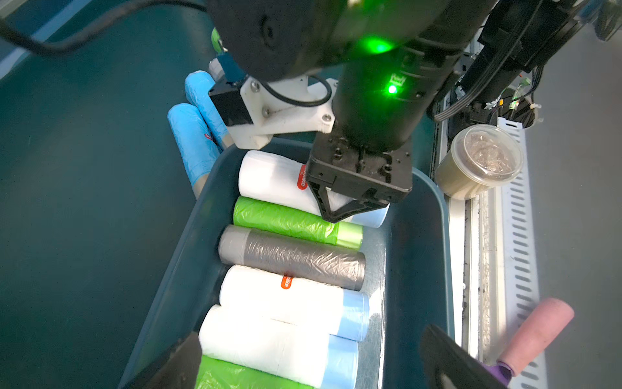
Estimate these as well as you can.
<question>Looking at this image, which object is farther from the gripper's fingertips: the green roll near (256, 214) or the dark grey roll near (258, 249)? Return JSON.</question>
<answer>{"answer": "green roll"}</answer>
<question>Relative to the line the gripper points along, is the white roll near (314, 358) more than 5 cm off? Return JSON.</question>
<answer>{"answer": true}</answer>
